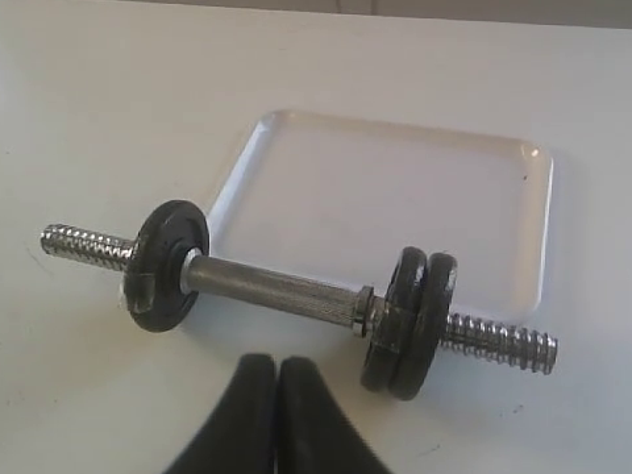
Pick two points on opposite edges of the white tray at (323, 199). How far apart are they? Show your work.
Real size ≈ 25.9 cm
Opposite edges: (231, 171), (545, 237)
Apparent size = √((545 − 231)² + (237 − 171)²) = 321 px
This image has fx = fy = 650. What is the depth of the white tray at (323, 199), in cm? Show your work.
Distance from the camera = focal length × real size / apparent size = 650 × 25.9 / 321 = 52.4 cm
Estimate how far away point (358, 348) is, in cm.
44.4
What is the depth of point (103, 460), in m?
0.41
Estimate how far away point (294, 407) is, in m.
0.10
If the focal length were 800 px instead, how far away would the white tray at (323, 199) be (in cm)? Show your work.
Distance from the camera = focal length × real size / apparent size = 800 × 25.9 / 321 = 64.5 cm
